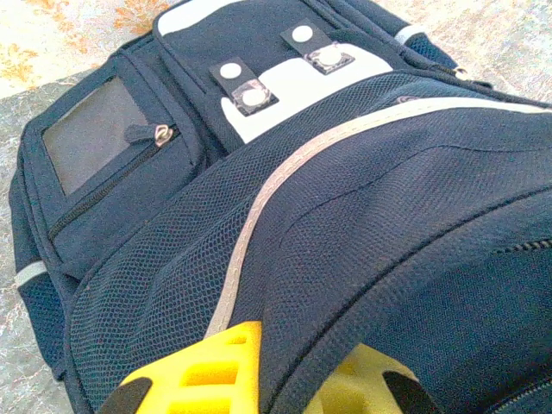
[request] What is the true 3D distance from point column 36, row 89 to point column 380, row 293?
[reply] About 17.5 in.
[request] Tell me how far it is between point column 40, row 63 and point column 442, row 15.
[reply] Close to 17.3 in.
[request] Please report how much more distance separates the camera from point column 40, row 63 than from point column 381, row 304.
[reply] Approximately 11.7 in.
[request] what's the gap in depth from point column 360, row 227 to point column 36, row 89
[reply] My estimate is 11.6 in.
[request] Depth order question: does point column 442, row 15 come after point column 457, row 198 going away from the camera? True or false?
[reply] true
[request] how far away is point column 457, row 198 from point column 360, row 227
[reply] Just about 0.8 in.
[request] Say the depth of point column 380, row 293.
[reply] About 2.4 in from the camera.
